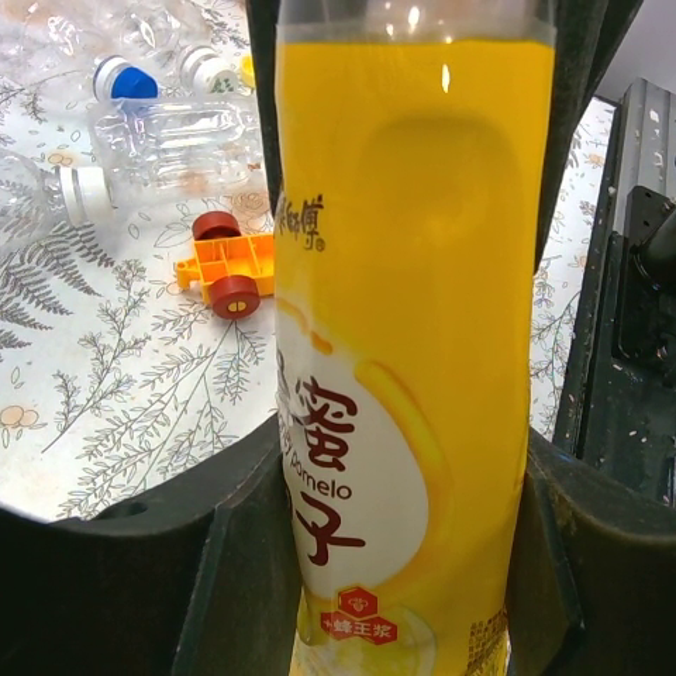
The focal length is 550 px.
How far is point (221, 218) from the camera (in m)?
0.322
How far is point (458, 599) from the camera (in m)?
0.097
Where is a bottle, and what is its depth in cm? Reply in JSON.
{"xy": [409, 211], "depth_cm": 7.0}
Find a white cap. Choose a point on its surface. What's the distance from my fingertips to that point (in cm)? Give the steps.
Where the fingertips would meet: at (403, 410), depth ~ 14.9 cm
White cap: at (83, 186), depth ~ 29.1 cm
Ahead = object depth - fingertip depth = 29.1 - 14.9 = 14.2 cm
Right of the fingertips ~ -17.2 cm
Down from the fingertips ~ -10.1 cm
Distance = sqrt(ahead**2 + right**2 + down**2) = sqrt(14.2**2 + (-17.2)**2 + (-10.1)**2) = 24.5 cm
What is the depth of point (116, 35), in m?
0.418
